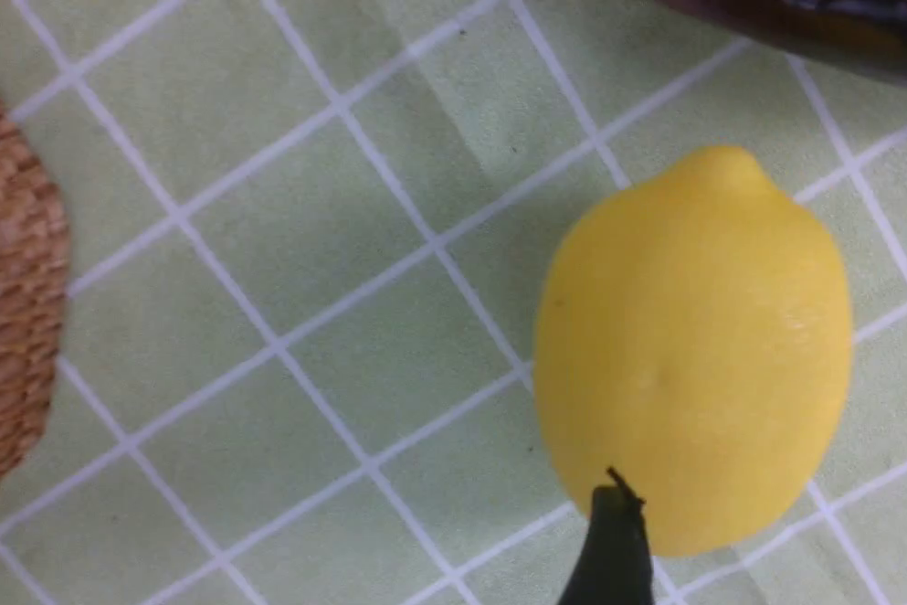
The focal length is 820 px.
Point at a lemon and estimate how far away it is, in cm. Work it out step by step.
Pixel: (693, 341)
Endpoints: (611, 197), (778, 516)
Size in pixels = sqrt((778 - 611)^2 + (516 - 197)^2) = 360 px
Physical size ≈ 7.4 cm
Depth = focal length * physical size / size in pixels = 820 * 7.4 / 360 = 16.9 cm
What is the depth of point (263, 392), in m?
0.21
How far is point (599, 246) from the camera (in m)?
0.15
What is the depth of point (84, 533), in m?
0.22
